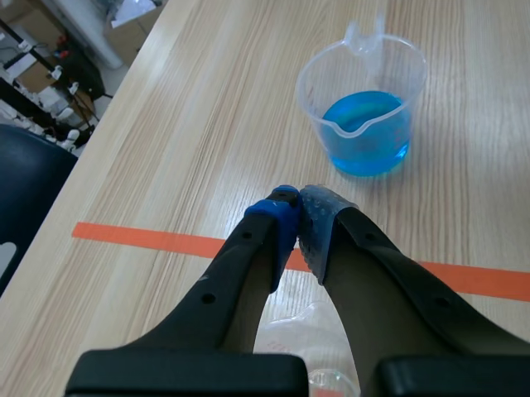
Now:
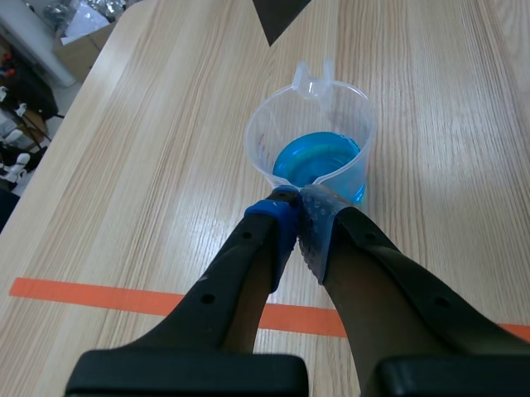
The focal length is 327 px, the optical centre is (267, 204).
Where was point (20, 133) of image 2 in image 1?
[71, 111]
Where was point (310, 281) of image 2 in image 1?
hidden
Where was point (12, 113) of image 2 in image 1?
[65, 92]
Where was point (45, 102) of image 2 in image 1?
[94, 83]
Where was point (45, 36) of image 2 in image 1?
[97, 20]
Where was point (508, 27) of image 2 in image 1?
out of view
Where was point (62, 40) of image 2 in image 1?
[112, 23]
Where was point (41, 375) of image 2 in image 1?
[100, 302]
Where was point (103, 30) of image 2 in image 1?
[150, 13]
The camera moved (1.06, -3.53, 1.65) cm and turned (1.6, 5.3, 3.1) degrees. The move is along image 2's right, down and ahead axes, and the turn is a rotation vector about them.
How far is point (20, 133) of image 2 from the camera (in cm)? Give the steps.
Match in image 1: (71, 111)
Lens distortion: small
With the camera's turn undone = (71, 111) rotated by (-1.6, -5.3, -3.1) degrees = (24, 127)
Parallax in y = 127 - 133 = -6 px, too small to triangulate
Estimated depth ≈ 165.5 cm
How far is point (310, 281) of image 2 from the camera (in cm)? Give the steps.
Match in image 1: hidden, so can't triangulate
Estimated depth ≈ 26.0 cm
